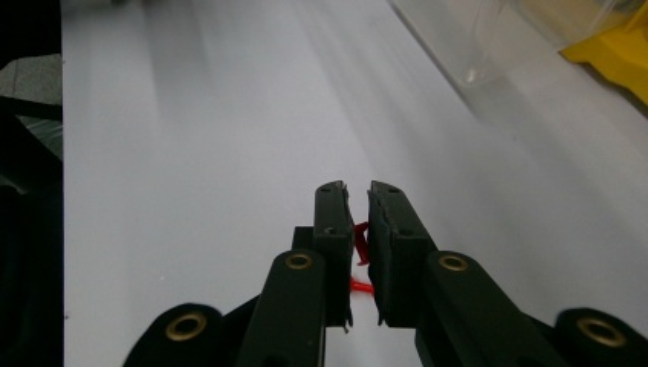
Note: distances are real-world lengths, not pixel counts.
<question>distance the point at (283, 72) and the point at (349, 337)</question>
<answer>~16.5 centimeters</answer>
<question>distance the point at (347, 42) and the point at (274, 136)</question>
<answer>~8.5 centimeters</answer>
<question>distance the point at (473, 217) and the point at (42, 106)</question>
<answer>~142.5 centimeters</answer>
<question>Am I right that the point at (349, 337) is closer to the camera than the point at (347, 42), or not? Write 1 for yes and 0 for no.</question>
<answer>1</answer>
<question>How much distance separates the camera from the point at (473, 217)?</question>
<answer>~16.3 centimeters</answer>
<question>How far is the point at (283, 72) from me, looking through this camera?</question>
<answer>~22.2 centimeters</answer>
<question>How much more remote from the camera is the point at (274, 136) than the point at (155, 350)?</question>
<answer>~15.2 centimeters</answer>
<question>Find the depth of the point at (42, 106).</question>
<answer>~111.4 centimeters</answer>
